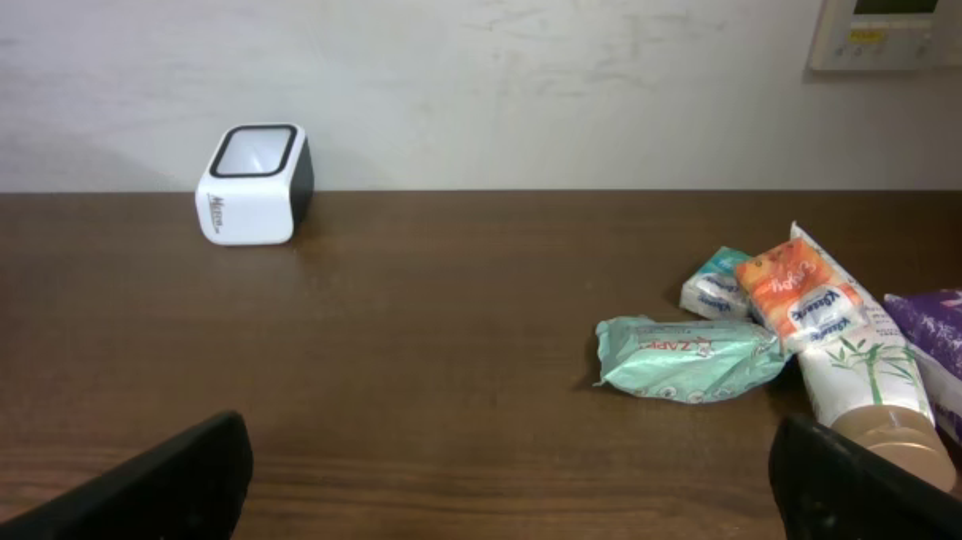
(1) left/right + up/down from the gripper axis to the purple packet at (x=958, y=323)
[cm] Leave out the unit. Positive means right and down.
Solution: +27.1, +9.4
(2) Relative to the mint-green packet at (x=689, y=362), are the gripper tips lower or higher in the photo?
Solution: lower
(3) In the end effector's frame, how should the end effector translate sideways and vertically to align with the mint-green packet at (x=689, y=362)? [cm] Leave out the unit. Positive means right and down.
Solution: +11.2, +12.0
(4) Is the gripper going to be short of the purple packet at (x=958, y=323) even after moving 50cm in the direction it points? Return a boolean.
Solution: false
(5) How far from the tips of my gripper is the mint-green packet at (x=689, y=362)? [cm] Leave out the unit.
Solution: 24.9
